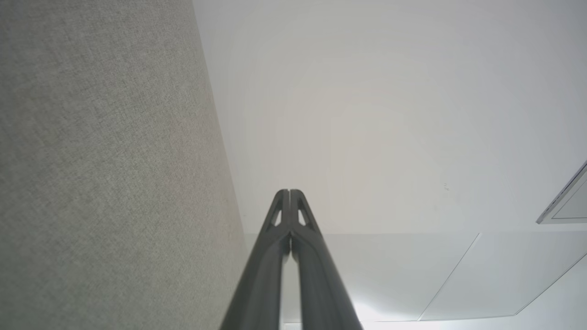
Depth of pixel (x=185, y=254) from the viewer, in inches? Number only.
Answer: 9.9
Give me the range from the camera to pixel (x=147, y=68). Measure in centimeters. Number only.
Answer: 20.0
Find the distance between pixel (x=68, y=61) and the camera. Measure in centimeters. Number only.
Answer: 12.9
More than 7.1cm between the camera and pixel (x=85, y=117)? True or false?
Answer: true
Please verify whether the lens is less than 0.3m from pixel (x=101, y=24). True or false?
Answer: true
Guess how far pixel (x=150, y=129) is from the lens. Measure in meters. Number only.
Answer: 0.201
